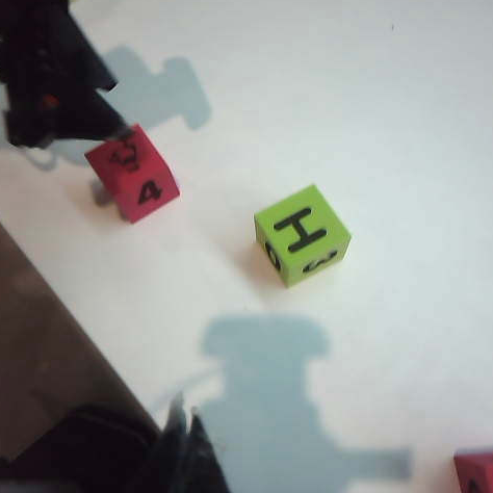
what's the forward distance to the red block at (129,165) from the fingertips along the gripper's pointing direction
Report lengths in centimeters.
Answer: 28.0 centimetres
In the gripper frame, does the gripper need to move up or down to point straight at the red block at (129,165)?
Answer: down
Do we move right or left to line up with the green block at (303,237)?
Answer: right
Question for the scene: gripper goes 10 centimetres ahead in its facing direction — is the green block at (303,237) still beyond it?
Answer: yep
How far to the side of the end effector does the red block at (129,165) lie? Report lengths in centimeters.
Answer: left by 7.6 centimetres
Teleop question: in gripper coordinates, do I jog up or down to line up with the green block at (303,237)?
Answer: down
